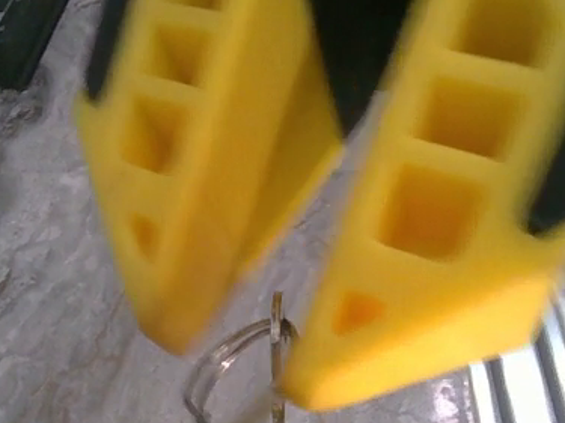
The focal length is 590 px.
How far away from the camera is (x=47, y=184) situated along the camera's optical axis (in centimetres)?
38.8

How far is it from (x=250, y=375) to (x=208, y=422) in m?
0.033

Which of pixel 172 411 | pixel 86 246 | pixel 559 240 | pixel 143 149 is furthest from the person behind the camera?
pixel 86 246

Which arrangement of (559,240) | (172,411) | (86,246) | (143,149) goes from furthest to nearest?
1. (86,246)
2. (172,411)
3. (143,149)
4. (559,240)

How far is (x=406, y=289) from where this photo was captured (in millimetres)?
69

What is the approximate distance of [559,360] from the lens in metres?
0.323

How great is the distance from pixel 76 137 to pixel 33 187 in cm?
5.1

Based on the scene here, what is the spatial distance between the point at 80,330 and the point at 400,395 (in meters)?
0.178

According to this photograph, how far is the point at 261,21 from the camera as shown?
85mm

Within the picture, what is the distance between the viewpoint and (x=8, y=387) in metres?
0.297

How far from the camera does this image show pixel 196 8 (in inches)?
3.34

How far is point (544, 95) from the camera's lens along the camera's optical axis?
2.66 inches

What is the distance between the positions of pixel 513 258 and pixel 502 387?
0.904ft

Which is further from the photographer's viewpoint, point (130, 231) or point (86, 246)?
point (86, 246)

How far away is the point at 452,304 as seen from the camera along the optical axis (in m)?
0.067

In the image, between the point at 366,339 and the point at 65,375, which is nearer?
the point at 366,339

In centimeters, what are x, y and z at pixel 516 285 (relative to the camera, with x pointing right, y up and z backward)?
(2.6, -0.8, -6.6)

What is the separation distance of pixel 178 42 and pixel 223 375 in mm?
247

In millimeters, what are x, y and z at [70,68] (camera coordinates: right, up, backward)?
(-167, 112, -465)

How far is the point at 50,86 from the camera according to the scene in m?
0.451

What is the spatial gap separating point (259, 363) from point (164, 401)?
0.176 ft

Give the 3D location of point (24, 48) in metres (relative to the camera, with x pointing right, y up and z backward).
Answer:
(-0.198, 0.124, -0.453)
